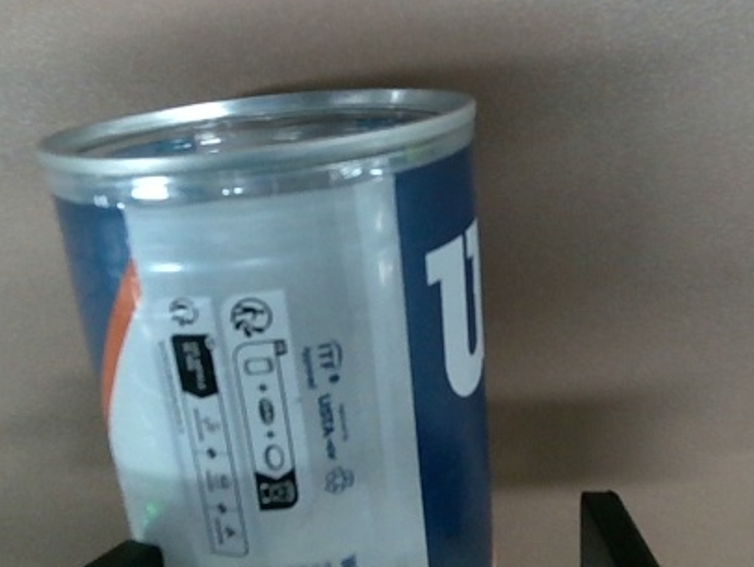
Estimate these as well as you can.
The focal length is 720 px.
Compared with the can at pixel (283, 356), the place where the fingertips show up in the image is lower.
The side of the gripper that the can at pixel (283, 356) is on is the left.
